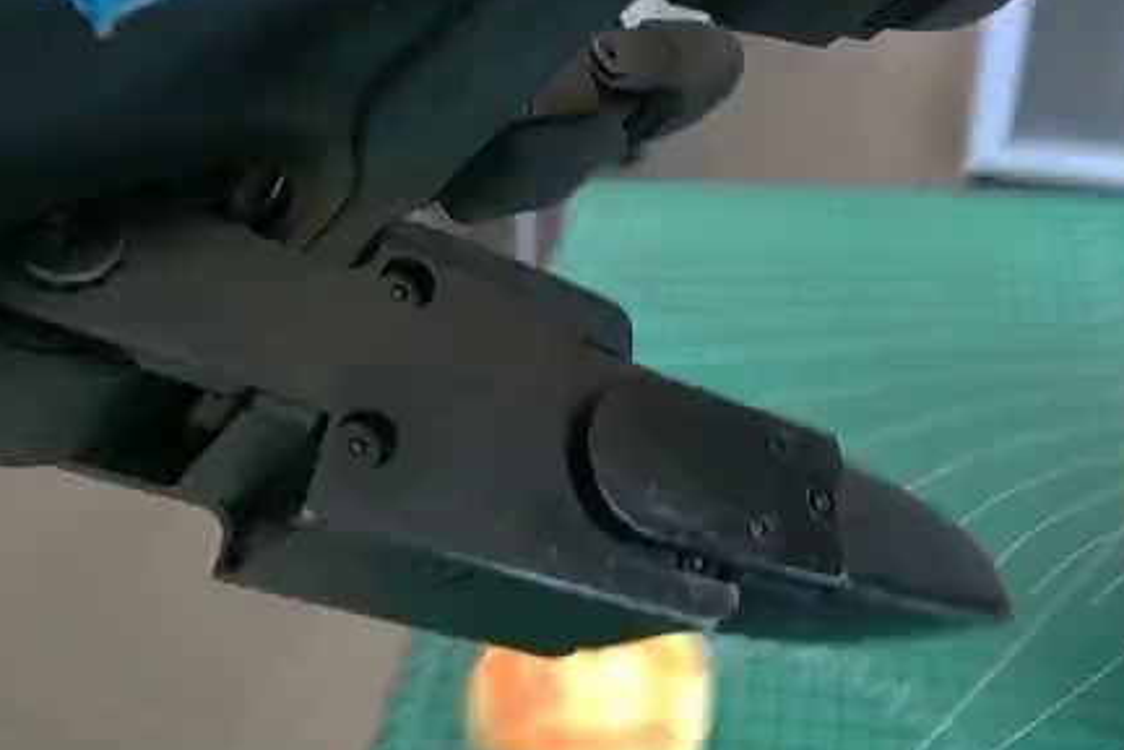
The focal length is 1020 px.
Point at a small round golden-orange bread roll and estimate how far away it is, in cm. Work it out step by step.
Pixel: (589, 738)
Edge pixels: (473, 749), (709, 733)
Span in the image = sqrt((709 - 473)^2 + (749 - 733)^2) = 237 px
Physical span ≈ 6.9 cm
Depth = focal length * physical span / span in the image = 1020 * 6.9 / 237 = 29.7 cm
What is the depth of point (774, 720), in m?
0.335
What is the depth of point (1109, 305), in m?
0.454
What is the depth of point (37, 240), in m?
0.060
